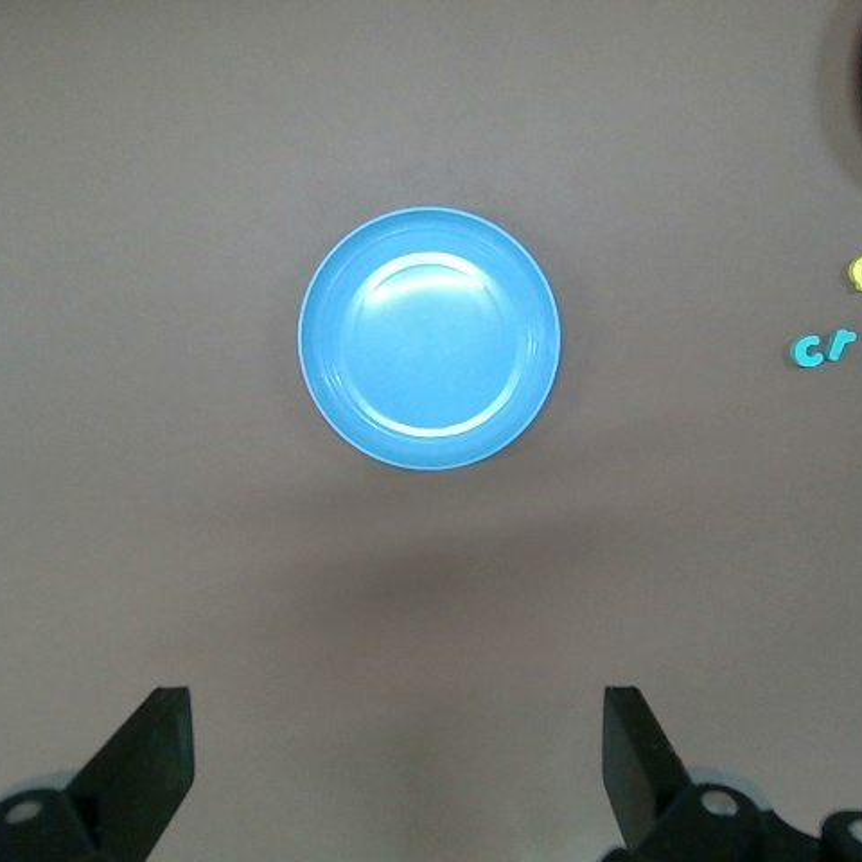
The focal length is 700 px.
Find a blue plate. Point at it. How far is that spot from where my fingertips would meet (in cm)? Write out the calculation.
Where the fingertips would meet: at (400, 701), depth ~ 16.4 cm
Blue plate: at (428, 324), depth ~ 54.3 cm
Forward = object depth - fingertip depth = 54.3 - 16.4 = 37.9 cm
Right of the fingertips ~ -0.2 cm
Down from the fingertips ~ -15.2 cm
Distance = sqrt(forward**2 + right**2 + down**2) = sqrt(37.9**2 + (-0.2)**2 + (-15.2)**2) = 40.8 cm
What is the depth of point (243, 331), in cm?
54.6
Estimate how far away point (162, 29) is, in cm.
50.7
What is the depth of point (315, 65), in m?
0.512
